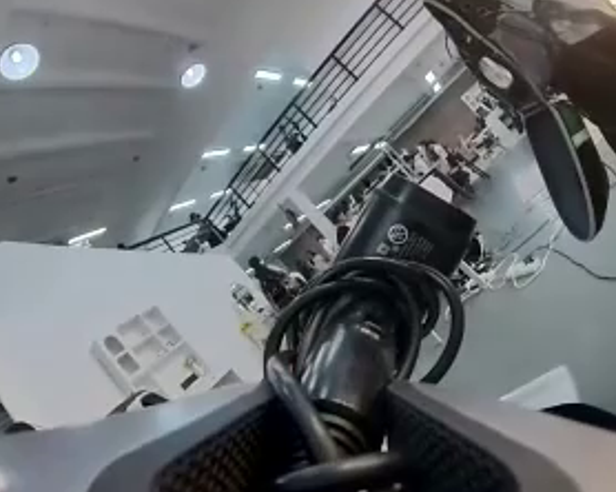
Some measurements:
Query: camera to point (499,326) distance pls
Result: It's 154.1 cm away.
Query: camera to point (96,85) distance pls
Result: It's 531.9 cm away.
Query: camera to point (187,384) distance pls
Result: It's 401.8 cm away.
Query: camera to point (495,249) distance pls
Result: It's 231.6 cm away.
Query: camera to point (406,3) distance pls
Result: It's 497.7 cm away.
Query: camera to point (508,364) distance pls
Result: It's 127.0 cm away.
